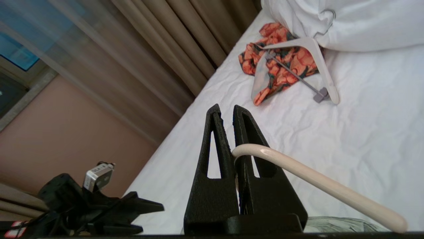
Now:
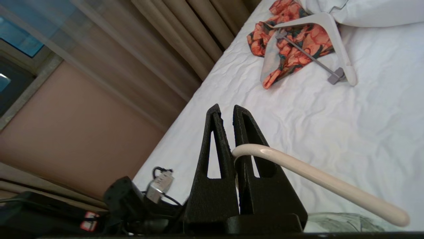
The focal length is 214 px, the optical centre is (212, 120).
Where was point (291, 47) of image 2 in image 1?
[280, 67]
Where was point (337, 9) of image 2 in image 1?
[320, 35]
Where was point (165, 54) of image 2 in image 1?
[159, 70]
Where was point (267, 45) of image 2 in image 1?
[257, 64]
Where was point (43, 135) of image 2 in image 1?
[32, 148]
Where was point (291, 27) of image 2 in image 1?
[279, 49]
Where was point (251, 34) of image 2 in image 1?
[243, 53]
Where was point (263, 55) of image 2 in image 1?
[253, 74]
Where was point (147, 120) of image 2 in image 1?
[139, 135]
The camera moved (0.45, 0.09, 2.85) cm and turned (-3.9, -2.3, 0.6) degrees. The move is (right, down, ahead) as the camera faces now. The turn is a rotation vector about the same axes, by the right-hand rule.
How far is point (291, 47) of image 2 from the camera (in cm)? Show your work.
Same point in image 1: (280, 67)
Lens distortion: small
Corrected for the turn = (280, 67) rotated by (3.9, 2.3, -0.6) degrees = (290, 50)
Parallax in y = 50 − 47 = 3 px, too small to triangulate
Depth ≈ 77.1 cm
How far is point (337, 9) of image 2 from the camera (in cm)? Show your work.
Same point in image 1: (320, 35)
Lens distortion: small
Corrected for the turn = (320, 35) rotated by (3.9, 2.3, -0.6) degrees = (334, 14)
Parallax in y = 14 − 9 = 5 px, too small to triangulate
Depth ≈ 64.8 cm
